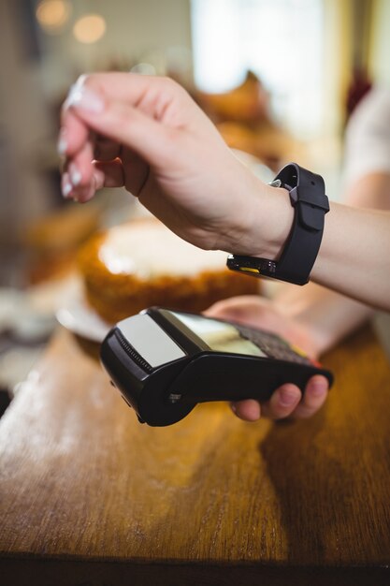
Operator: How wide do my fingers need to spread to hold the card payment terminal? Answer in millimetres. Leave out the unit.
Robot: 76
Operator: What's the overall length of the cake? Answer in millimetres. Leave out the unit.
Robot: 188
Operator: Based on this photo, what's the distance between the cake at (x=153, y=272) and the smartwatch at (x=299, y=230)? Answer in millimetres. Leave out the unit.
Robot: 252
